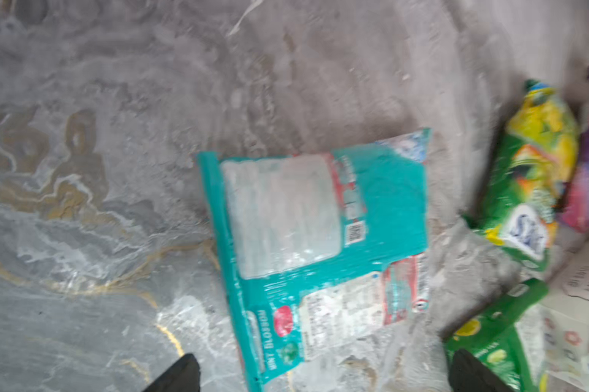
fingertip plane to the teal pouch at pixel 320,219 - 6.2 cm.
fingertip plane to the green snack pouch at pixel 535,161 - 15.0 cm.
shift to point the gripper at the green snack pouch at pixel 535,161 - Right by 17.7 cm, up by 3.1 cm.
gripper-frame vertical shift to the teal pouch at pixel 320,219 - Up by 2.4 cm.
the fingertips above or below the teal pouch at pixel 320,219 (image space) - Below.
